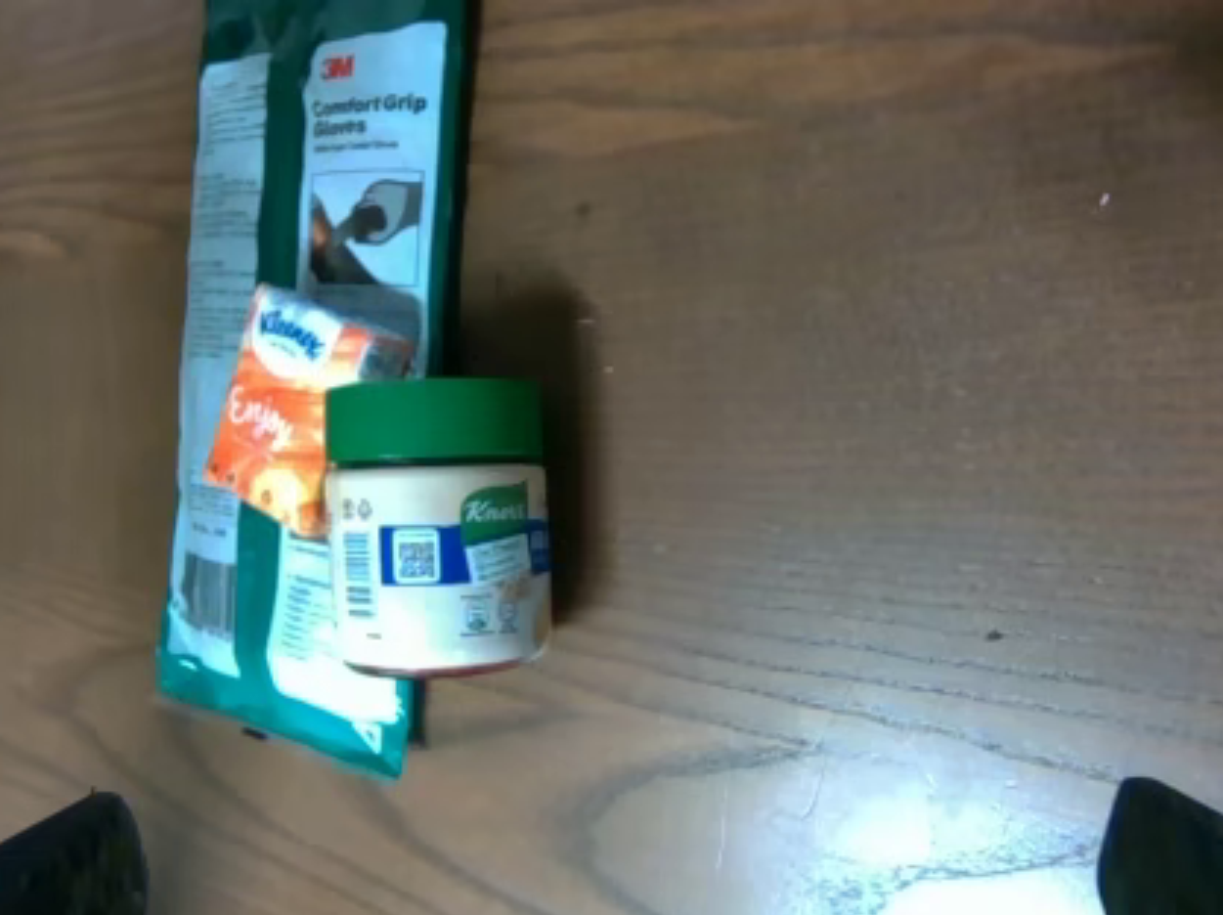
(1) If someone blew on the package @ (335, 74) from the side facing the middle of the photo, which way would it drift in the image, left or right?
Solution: left
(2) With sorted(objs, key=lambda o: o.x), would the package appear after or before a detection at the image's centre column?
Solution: before
